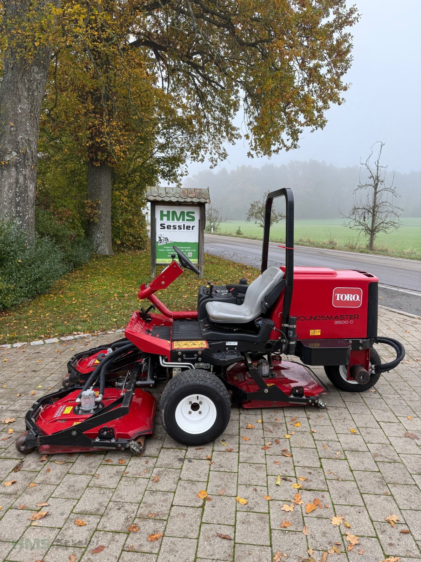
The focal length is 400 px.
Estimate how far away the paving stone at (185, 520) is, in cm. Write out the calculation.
Endpoints: (167, 521), (200, 521)
Real span ≈ 20.6 cm
Apparent span = 200 − 167 = 33 px
Distance = focal length × real span ÷ apparent span = 400 × 20.6 ÷ 33 = 249.7 cm
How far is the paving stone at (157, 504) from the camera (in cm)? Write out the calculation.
Endpoints: (140, 504), (171, 504)
Real span ≈ 21.0 cm
Apparent span = 171 − 140 = 31 px
Distance = focal length × real span ÷ apparent span = 400 × 21.0 ÷ 31 = 271.0 cm
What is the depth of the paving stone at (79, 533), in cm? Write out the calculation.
Endpoints: (53, 543), (99, 517)
Real span ≈ 32.4 cm
Apparent span = √((99 − 53)² + (543 − 517)²) = 53 px
Distance = focal length × real span ÷ apparent span = 400 × 32.4 ÷ 53 = 244.5 cm
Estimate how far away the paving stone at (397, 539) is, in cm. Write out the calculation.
Endpoints: (375, 557), (419, 557)
Real span ≈ 26.2 cm
Apparent span = 419 − 375 = 44 px
Distance = focal length × real span ÷ apparent span = 400 × 26.2 ÷ 44 = 238.2 cm
